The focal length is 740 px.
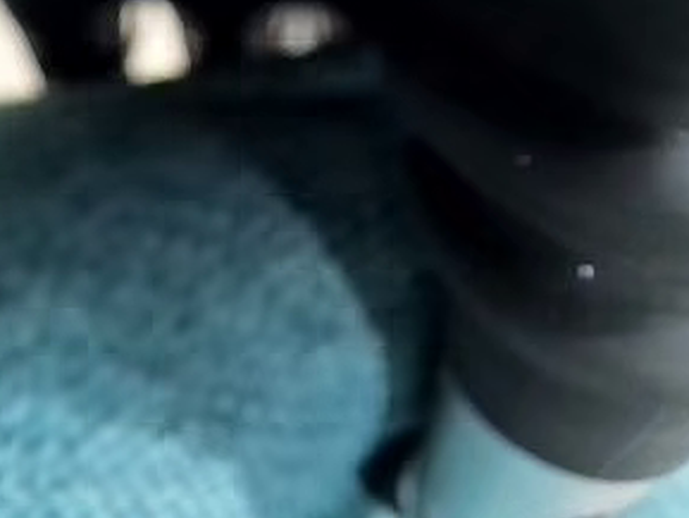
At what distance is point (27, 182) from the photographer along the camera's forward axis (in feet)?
0.271

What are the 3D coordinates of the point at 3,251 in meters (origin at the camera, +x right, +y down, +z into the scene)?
(-0.036, -0.001, 0.080)

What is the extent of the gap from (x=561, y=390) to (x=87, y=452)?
0.156 feet

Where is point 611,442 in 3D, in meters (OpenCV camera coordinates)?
(0.024, 0.016, 0.065)

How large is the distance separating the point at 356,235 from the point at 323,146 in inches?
0.44

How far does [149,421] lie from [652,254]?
5.1cm

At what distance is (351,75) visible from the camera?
0.092 metres

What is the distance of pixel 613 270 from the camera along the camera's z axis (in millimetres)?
64

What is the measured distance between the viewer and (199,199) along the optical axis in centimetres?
8.2

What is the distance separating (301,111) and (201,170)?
1.4cm

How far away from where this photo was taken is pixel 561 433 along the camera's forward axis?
0.216 ft

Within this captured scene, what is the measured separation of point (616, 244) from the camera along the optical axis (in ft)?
0.208

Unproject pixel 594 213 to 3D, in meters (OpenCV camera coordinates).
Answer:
(0.021, -0.004, 0.063)

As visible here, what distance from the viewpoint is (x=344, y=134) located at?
0.285 ft

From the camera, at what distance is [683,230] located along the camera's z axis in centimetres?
6.2

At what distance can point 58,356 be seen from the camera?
0.078 m
